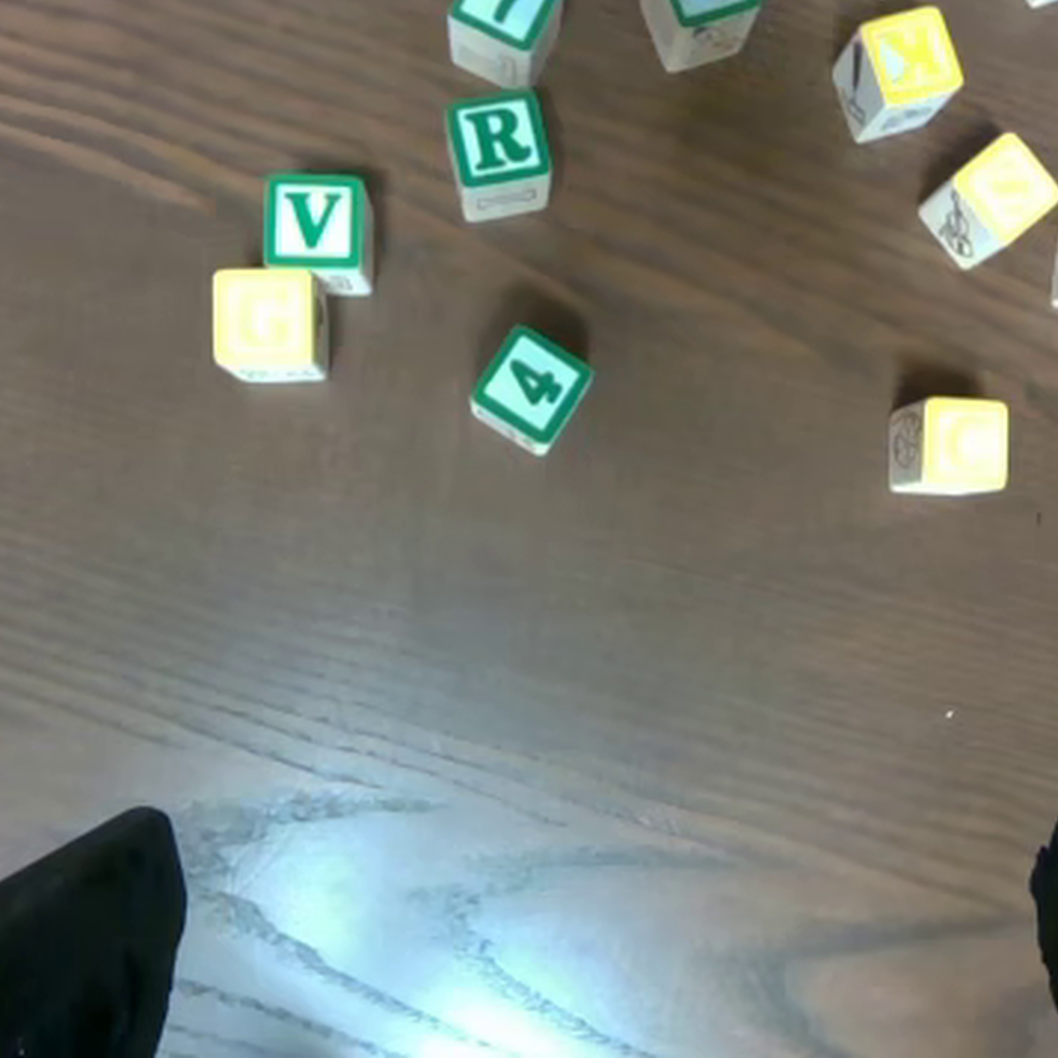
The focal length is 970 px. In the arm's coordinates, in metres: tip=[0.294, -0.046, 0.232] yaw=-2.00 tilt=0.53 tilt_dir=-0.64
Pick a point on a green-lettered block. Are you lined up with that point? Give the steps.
Green-lettered block: at (531, 386)
Going straight down, the gripper lands at: (510, 666)
Offset right in the picture ~ 0.003 m
Offset up in the picture ~ 0.092 m
Picture right, in the arm's axes = (cos(yaw), sin(yaw)) = (cos(-2.00), sin(-2.00)) = (-0.416, -0.909)
Picture up, in the arm's axes = (-sin(yaw), cos(yaw)) = (0.909, -0.416)
Move = offset right * picture right + offset up * picture up = 0.003 * (-0.416, -0.909) + 0.092 * (0.909, -0.416) = (0.082, -0.041) m
Target = tip + move = (0.294, -0.046) + (0.082, -0.041) = (0.376, -0.087) m
Length of the move = sqrt(0.082**2 + (-0.041)**2) = 0.092 m
Lined up (within 0.02 m)? 0.092 >= 0.02, so no
